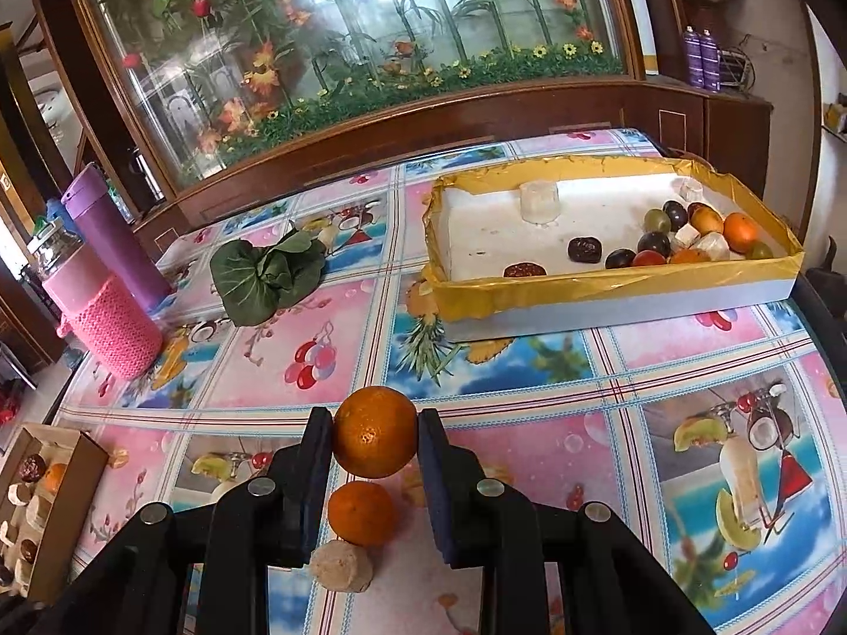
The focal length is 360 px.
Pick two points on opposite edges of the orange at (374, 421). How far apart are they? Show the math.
Actual span ≈ 3.1 cm
Endpoints: (374, 386), (374, 478)
Apparent span = 478 − 386 = 92 px
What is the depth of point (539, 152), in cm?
34.9
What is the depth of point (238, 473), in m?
0.204
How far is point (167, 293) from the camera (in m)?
0.461
